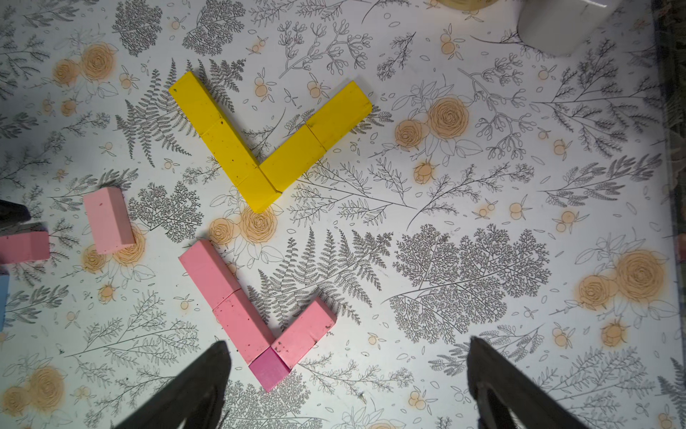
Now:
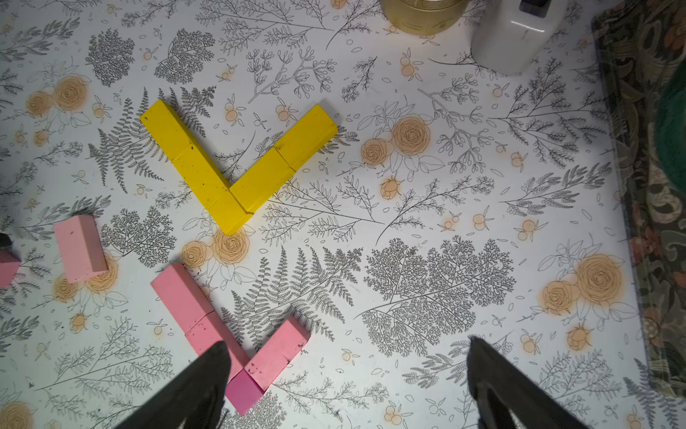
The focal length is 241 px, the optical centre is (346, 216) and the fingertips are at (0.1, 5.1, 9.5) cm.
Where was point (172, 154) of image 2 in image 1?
[201, 128]
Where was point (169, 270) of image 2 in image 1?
[197, 246]
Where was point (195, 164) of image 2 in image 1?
[225, 140]
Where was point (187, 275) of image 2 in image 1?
[214, 252]
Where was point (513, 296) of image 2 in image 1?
[548, 289]
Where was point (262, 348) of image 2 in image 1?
[289, 328]
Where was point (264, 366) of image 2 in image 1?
[291, 345]
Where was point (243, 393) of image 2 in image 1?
[269, 370]
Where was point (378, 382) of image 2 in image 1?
[403, 368]
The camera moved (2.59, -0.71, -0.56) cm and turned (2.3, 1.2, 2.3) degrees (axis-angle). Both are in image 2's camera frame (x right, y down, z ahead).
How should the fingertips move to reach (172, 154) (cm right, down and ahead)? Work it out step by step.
In image 1: (201, 128)
Lens distortion: small
Corrected for the turn = (201, 128) rotated by (-2.3, -1.2, -2.3) degrees = (193, 144)
Disparity in x = 193 - 172 = 21 px
Pixels from centre = 193 - 346 = -153 px
Depth = (focal length · move right - pixels from centre · move ahead) / disparity = (241 · 2.59 - (-153) · (-0.56)) / 21 = (624.19 - 85.68) / 21 = 538.51 / 21 = 25.6 cm
Right of the camera ≈ -18.5 cm
Down from the camera ≈ -6.1 cm
From the fingertips = (right, down, depth) - fingertips = (-18.5, -6.1, 25.6) - (0.1, 5.1, 9.5) = (-18.6, -11.2, 16.1) cm
Would the fingertips close on that exact spot? no
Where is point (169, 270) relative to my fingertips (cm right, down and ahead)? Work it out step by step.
In image 1: (197, 246)
Lens distortion: small
Corrected for the turn = (197, 246) rotated by (-2.3, -1.2, -2.3) degrees = (191, 263)
Disparity in x = 191 - 169 = 22 px
Pixels from centre = 191 - 346 = -155 px
Depth = (focal length · move right - pixels from centre · move ahead) / disparity = (241 · 2.59 - (-155) · (-0.56)) / 22 = (624.19 - 86.8) / 22 = 537.39 / 22 = 24.4 cm
Right of the camera ≈ -17.9 cm
Down from the camera ≈ 5.1 cm
From the fingertips = (right, down, depth) - fingertips = (-17.9, 5.1, 24.4) - (0.1, 5.1, 9.5) = (-18.0, 0.0, 14.9) cm
Would the fingertips close on that exact spot? no
